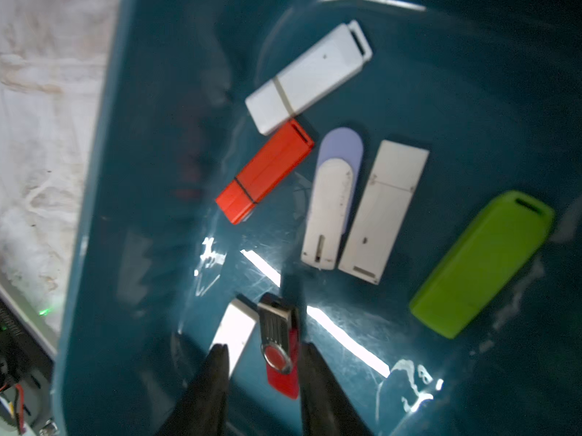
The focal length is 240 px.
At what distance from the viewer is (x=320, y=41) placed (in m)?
0.109

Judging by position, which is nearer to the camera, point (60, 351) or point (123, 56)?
point (123, 56)

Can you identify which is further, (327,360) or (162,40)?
(327,360)

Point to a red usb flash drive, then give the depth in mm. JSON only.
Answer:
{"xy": [277, 340], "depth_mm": 120}

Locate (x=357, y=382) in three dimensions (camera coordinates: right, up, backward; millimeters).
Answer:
(32, -76, -127)

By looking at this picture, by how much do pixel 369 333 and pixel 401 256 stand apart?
0.125ft

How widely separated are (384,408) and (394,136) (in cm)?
11.9

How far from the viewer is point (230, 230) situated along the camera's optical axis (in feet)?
0.438

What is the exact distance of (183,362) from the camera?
0.494ft

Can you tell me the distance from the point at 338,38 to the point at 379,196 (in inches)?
2.46

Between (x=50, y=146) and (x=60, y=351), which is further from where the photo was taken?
(x=50, y=146)

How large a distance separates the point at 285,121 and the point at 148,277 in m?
0.099

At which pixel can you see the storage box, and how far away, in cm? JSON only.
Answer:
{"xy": [147, 189], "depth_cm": 9.4}

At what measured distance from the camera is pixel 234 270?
13.7 centimetres

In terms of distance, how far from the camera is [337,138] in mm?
109

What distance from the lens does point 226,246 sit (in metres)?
0.136

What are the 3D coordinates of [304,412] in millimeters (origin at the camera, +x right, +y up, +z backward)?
(4, -64, -88)

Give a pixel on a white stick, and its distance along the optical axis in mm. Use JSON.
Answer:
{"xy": [236, 331], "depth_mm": 137}

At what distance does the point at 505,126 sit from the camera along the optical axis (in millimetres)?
99

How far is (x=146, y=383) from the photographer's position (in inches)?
5.35
